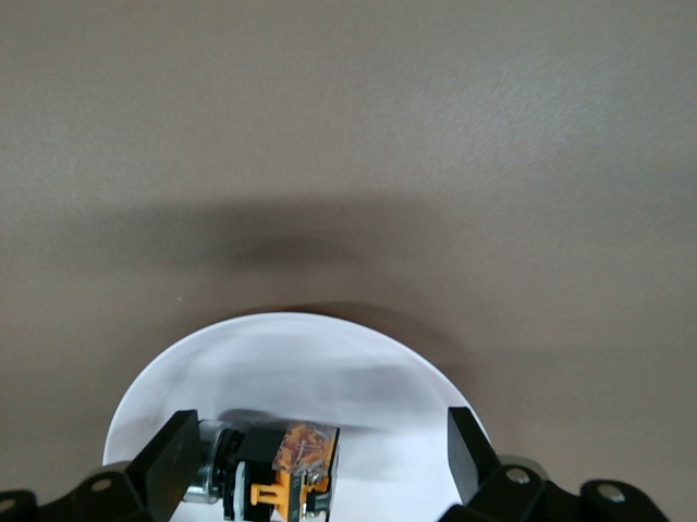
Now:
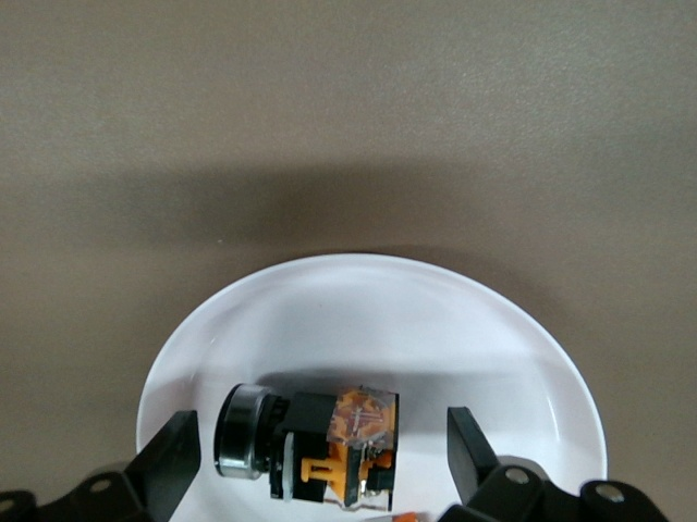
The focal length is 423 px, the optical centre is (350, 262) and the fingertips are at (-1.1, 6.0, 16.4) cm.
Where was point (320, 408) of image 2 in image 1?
[270, 441]
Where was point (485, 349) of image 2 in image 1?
[408, 396]
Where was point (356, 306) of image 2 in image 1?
[301, 353]
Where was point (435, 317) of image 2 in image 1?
[367, 367]
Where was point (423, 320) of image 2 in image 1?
[356, 368]
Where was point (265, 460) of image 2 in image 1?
[220, 486]
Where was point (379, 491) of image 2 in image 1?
[318, 512]
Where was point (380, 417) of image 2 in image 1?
[321, 448]
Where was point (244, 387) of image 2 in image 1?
[206, 422]
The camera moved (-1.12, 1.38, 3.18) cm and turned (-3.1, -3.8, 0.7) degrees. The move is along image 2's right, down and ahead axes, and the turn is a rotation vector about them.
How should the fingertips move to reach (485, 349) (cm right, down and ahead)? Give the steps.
Match in image 1: (408, 396)
Lens distortion: small
Corrected for the turn = (408, 396) rotated by (3.1, 3.8, -0.7) degrees = (437, 372)
Parallax in x = 437 - 485 = -48 px
Pixels from centre = 437 - 350 = 87 px
Depth = (focal length * move right - pixels from centre * move ahead) / parallax = (423 * (-1.12) - 87 * 3.18) / (-48) = (-473.76 - 276.66) / (-48) = -750.42 / (-48) = 15.6 cm
Right of the camera = (x - centre x) * depth / focal length = (485 - 350) * 15.6 / 423 = 5.0 cm
Down from the camera = (y - centre y) * depth / focal length = (349 - 262) * 15.6 / 423 = 3.2 cm
From the fingertips = (right, down, depth) - fingertips = (5.0, 3.2, 15.6) - (-1.1, 6.0, 16.4) = (6.1, -2.8, -0.8) cm
If I closed now, would that point be between the fingertips? no
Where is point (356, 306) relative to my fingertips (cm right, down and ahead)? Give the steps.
Match in image 1: (301, 353)
Lens distortion: small
Corrected for the turn = (301, 353) rotated by (3.1, 3.8, -0.7) degrees = (331, 329)
Parallax in x = 331 - 356 = -25 px
Pixels from centre = 331 - 350 = -19 px
Depth = (focal length * move right - pixels from centre * move ahead) / parallax = (423 * (-1.12) - (-19) * 3.18) / (-25) = (-473.76 - (-60.42)) / (-25) = -413.34 / (-25) = 16.5 cm
Right of the camera = (x - centre x) * depth / focal length = (356 - 350) * 16.5 / 423 = 0.2 cm
Down from the camera = (y - centre y) * depth / focal length = (306 - 262) * 16.5 / 423 = 1.7 cm
From the fingertips = (right, down, depth) - fingertips = (0.2, 1.7, 16.5) - (-1.1, 6.0, 16.4) = (1.3, -4.3, 0.1) cm
If I closed now, would that point be between the fingertips? no
